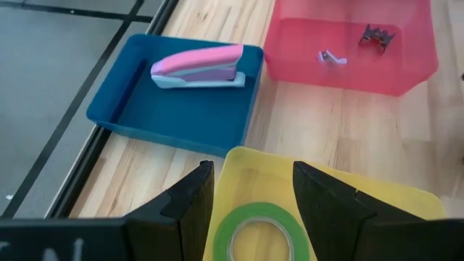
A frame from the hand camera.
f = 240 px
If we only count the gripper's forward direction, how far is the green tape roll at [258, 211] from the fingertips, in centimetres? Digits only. 16.4
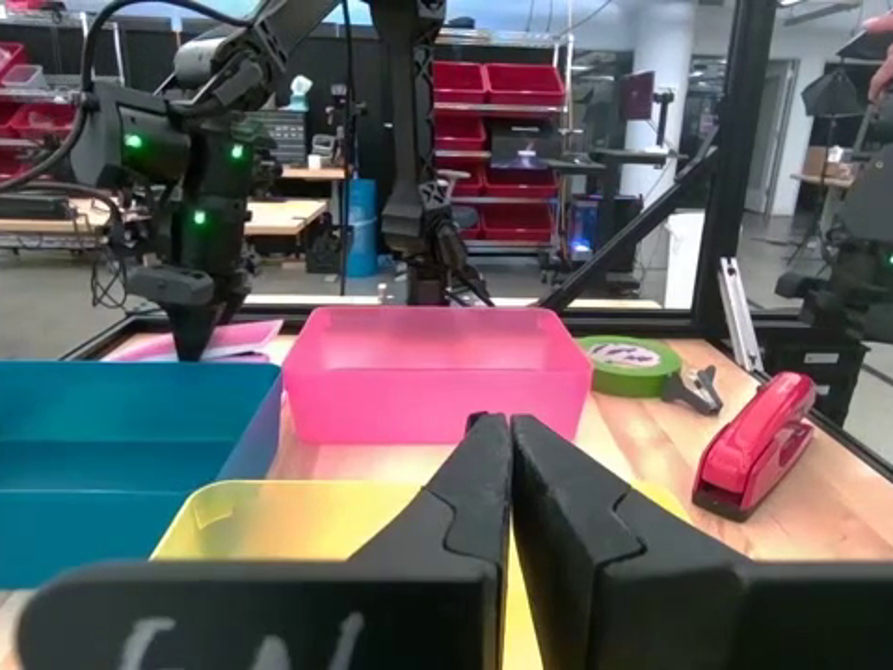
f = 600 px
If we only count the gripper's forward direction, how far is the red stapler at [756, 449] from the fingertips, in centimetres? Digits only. 26.8
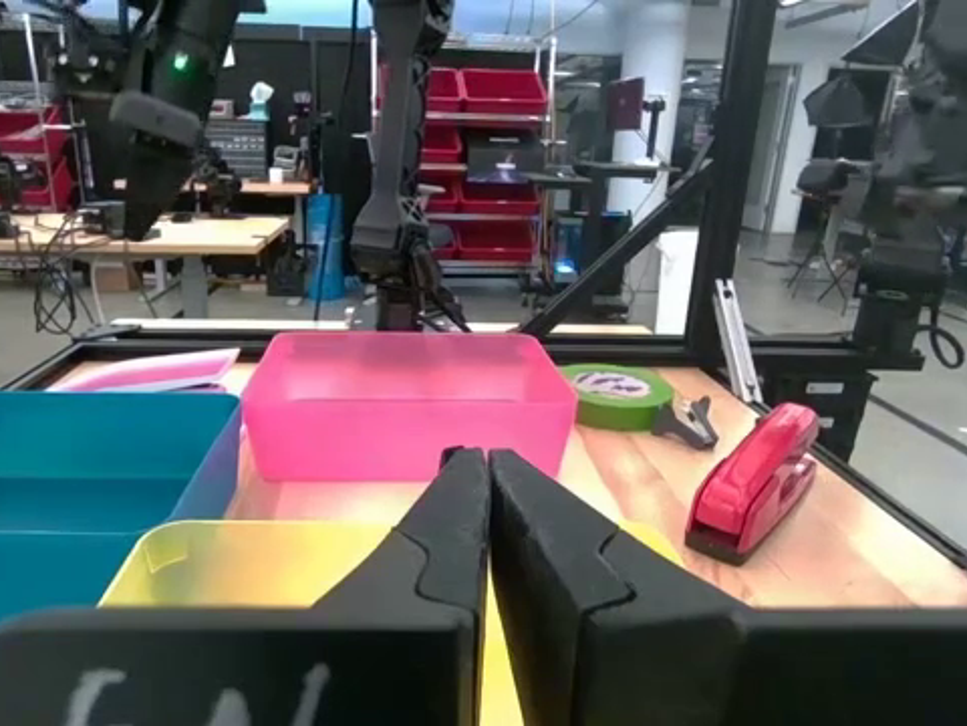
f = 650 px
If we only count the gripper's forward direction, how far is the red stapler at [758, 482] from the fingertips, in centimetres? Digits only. 27.2
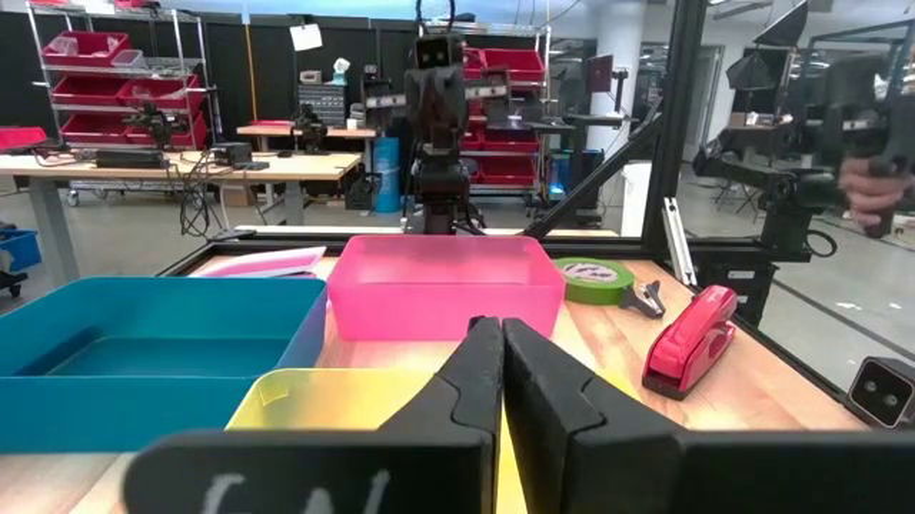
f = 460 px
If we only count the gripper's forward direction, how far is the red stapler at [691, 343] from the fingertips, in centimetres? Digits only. 27.0
